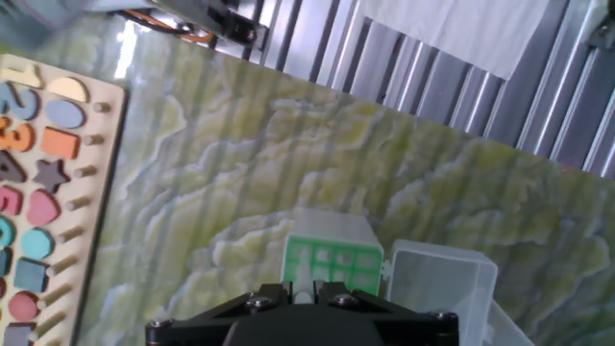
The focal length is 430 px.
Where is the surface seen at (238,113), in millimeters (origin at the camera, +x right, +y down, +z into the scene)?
(-83, -63, 500)

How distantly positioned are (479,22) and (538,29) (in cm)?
6.4

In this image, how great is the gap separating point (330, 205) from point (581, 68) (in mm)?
316

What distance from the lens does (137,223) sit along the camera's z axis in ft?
1.721

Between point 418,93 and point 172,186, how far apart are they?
0.306 m

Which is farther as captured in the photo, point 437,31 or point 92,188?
point 92,188

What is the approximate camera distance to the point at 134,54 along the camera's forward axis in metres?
0.495

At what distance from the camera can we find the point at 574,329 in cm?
51.7

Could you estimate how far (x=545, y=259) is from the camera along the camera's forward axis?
1.663 ft

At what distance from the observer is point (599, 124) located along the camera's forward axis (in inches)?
19.15

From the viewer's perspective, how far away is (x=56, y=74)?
493 millimetres

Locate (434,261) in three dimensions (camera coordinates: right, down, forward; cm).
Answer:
(12.7, 9.5, 44.6)

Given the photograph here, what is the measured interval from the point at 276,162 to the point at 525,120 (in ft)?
0.935

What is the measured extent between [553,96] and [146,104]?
1.505ft

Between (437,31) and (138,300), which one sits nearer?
(437,31)

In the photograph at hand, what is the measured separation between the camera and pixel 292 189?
1.672ft

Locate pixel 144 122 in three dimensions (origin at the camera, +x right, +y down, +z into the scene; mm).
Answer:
(-193, -54, 506)

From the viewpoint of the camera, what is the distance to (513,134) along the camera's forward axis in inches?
19.35

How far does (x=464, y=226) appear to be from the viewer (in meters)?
0.506

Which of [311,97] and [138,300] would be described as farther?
[138,300]
